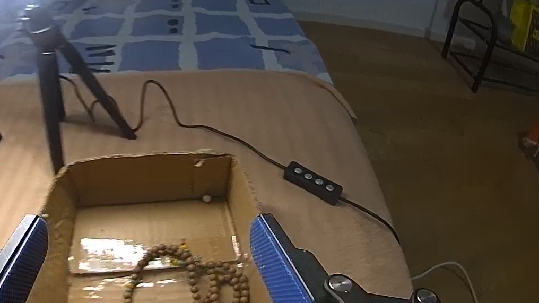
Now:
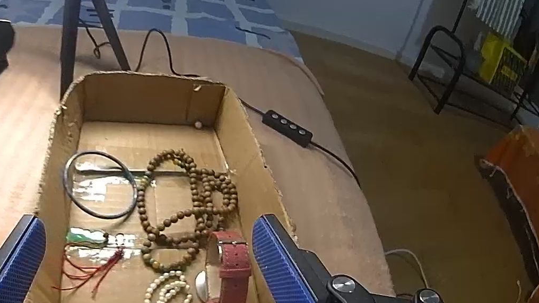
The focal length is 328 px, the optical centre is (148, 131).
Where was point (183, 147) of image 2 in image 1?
[186, 235]
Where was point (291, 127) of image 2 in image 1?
[317, 182]
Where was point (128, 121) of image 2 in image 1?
[127, 203]
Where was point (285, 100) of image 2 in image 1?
[310, 142]
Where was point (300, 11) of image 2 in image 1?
[320, 2]
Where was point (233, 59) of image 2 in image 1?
[249, 93]
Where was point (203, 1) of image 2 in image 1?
[213, 16]
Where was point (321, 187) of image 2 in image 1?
[351, 257]
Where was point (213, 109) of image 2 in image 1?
[222, 180]
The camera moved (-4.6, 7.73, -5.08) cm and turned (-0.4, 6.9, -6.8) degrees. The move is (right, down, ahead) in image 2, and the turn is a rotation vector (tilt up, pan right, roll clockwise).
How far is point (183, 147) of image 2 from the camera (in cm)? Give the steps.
Match in image 1: (186, 235)
Lens distortion: small
Without the rotation = (186, 235) rotated by (0.4, -6.9, 6.8) degrees = (134, 233)
Shift in y = 233 - 147 = 86 px
Pixels from centre = 233 - 131 = 102 px
Depth = (focal length · move down - pixels from centre · move ahead) / shift = (328 · 7.73 - 102 · (-5.08)) / 86 = (2535.44 - (-518.16)) / 86 = 3053.6 / 86 = 35.5 cm
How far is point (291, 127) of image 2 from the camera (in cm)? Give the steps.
Match in image 1: (317, 182)
Lens distortion: too large to triangulate
Depth ≈ 38.1 cm
